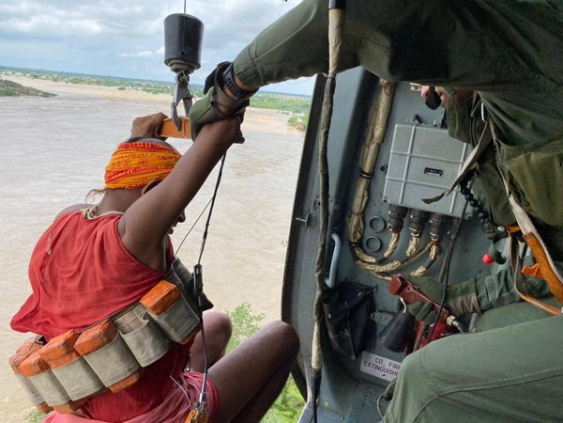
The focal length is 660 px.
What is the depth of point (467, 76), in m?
1.10
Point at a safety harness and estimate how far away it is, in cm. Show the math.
Location: (109, 347)
Edges: (26, 392), (203, 296)
Size in the image = √((203 - 26)² + (392 - 296)²) = 201 px
Actual size ≈ 43.1 cm
Depth = focal length · actual size / size in the image = 660 · 43.1 / 201 = 141.5 cm
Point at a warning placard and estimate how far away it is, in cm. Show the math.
Location: (379, 367)
Edges: (361, 360), (398, 372)
Size in the image = √((398 - 361)² + (372 - 360)²) = 39 px
Actual size ≈ 12.3 cm
Depth = focal length · actual size / size in the image = 660 · 12.3 / 39 = 208.2 cm
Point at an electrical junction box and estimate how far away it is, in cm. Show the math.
Location: (425, 169)
Edges: (410, 125), (440, 213)
Size in the image = √((440 - 410)² + (213 - 125)²) = 93 px
Actual size ≈ 26.2 cm
Depth = focal length · actual size / size in the image = 660 · 26.2 / 93 = 185.9 cm
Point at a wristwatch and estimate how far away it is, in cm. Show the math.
Location: (234, 86)
Edges: (224, 70), (247, 99)
Size in the image = √((247 - 224)² + (99 - 70)²) = 37 px
Actual size ≈ 6.7 cm
Depth = focal length · actual size / size in the image = 660 · 6.7 / 37 = 119.5 cm
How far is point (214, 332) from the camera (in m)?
1.99
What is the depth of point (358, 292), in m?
2.06
